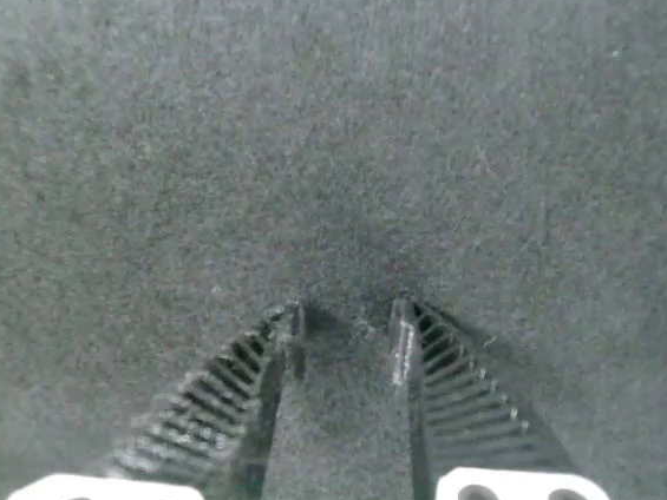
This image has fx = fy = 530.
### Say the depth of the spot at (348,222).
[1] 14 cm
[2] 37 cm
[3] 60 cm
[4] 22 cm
1

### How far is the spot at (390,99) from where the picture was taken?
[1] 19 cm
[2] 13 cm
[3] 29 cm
2

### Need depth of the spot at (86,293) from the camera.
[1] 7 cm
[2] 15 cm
2

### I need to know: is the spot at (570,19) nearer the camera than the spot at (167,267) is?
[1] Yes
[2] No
1

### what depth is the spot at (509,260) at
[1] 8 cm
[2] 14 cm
2

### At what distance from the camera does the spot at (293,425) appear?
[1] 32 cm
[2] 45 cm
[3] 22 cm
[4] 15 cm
4

